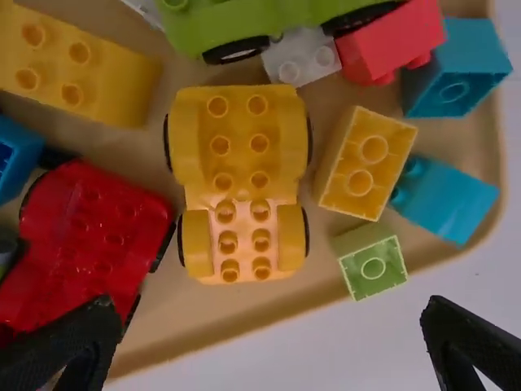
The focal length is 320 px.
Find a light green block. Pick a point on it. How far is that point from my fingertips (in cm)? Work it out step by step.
Where the fingertips would meet: at (269, 314), depth ≈ 9.5 cm
Light green block: at (368, 252), depth ≈ 16.6 cm
Forward = object depth − fingertip depth = 16.6 − 9.5 = 7.1 cm
Right of the fingertips ≈ 5.2 cm
Down from the fingertips ≈ -0.7 cm
Distance = √(forward² + right² + down²) = √(7.1² + 5.2² + (-0.7)²) = 8.8 cm
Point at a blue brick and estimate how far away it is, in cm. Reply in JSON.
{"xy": [469, 65], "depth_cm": 12.8}
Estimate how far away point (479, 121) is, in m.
0.164
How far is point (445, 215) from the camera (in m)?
0.153
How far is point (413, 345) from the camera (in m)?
0.218
